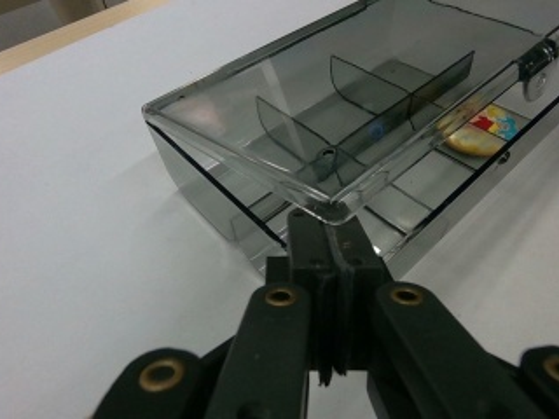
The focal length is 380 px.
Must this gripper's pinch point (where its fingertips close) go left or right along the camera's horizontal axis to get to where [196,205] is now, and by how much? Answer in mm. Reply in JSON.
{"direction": "left", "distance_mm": 53}

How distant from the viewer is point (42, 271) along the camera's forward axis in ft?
0.59

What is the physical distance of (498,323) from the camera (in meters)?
0.14

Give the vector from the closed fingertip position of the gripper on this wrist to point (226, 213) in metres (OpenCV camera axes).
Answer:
(-0.033, -0.006, 0.038)

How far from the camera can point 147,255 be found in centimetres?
18.0

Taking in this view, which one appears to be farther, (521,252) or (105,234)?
(105,234)

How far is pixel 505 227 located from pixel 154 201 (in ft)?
0.57

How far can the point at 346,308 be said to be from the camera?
0.07 m

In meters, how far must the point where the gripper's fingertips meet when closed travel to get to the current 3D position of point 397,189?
0.09

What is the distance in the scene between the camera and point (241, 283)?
166mm

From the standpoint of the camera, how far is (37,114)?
263 mm

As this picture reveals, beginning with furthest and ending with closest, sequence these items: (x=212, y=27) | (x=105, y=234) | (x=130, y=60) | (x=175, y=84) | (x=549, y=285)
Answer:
(x=212, y=27) > (x=130, y=60) > (x=175, y=84) > (x=105, y=234) > (x=549, y=285)

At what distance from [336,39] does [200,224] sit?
0.14 metres

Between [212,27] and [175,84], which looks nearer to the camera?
[175,84]

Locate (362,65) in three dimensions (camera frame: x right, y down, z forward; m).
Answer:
(0.056, -0.098, 0.255)

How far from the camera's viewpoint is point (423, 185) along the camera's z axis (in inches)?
7.58

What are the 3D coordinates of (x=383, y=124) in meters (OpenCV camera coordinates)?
(0.054, -0.044, 0.197)

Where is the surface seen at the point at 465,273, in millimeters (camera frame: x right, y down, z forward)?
(80, 27, 160)

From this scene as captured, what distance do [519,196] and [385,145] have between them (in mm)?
71

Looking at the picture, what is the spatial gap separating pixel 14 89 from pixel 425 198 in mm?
301

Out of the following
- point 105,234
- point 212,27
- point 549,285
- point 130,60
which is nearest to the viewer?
point 549,285

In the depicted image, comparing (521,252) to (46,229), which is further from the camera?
(46,229)

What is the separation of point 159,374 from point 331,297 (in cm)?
3.4

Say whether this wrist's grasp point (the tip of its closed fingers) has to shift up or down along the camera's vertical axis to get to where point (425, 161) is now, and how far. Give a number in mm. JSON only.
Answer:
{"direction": "up", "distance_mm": 34}

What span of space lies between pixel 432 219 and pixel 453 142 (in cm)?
9.6

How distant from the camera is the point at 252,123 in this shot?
8.47 inches

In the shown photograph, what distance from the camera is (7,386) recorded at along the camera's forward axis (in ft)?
0.48
